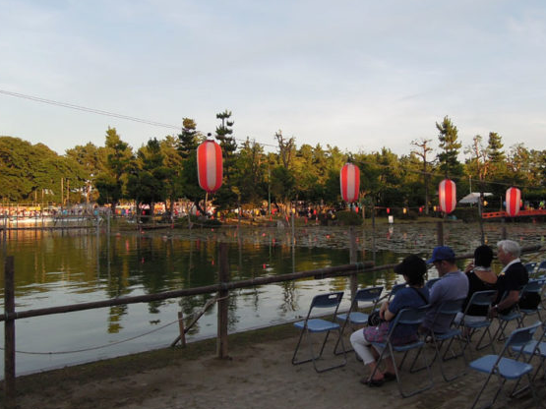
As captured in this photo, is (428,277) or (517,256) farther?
(428,277)

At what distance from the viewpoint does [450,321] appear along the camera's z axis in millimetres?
4374

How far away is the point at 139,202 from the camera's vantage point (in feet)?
144

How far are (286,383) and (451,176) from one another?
1711 inches

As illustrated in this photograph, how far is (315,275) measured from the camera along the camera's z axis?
239 inches

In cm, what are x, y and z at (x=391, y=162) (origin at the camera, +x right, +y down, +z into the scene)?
(1341, -473, 5240)

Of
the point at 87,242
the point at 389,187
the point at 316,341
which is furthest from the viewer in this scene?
the point at 389,187

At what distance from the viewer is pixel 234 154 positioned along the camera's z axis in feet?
149

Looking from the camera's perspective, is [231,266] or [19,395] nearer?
[19,395]

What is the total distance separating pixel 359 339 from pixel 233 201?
37.7 metres

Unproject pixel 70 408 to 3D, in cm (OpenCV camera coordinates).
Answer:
(-164, 166, 408)

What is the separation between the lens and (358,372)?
462 cm

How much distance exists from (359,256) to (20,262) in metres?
13.4

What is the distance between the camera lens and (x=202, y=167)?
13056 mm

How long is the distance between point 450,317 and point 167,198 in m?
41.5

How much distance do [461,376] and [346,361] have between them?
3.84 ft

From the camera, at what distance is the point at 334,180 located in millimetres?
44623

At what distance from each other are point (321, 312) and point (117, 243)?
21.0m

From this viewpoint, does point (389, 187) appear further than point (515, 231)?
Yes

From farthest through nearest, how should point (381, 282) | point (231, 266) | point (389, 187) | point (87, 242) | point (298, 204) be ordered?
point (298, 204) > point (389, 187) > point (87, 242) > point (231, 266) > point (381, 282)

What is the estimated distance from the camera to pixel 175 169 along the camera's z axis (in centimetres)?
4596

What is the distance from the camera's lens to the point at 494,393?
13.0 feet

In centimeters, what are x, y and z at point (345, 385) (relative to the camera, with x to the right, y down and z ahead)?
(66, 164, 428)
